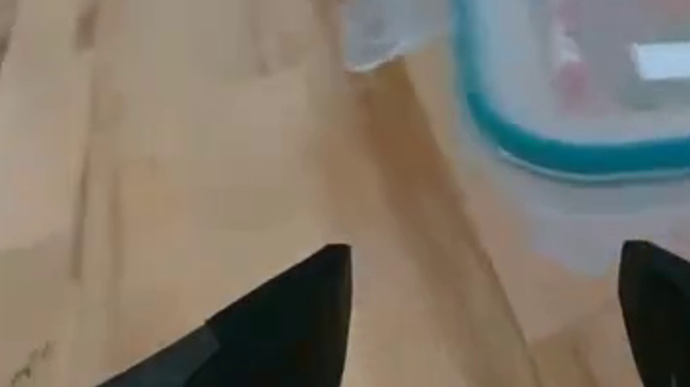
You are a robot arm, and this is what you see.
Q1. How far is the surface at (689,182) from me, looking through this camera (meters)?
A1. roughly 0.193 meters

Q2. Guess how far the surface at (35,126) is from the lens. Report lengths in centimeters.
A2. roughly 28.0 centimeters

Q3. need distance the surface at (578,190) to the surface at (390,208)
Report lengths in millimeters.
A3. roughly 63 millimeters

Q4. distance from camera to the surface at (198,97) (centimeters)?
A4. roughly 27.2 centimeters

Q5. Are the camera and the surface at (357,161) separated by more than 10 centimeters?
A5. yes

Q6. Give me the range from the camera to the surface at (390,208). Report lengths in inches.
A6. roughly 8.4 inches

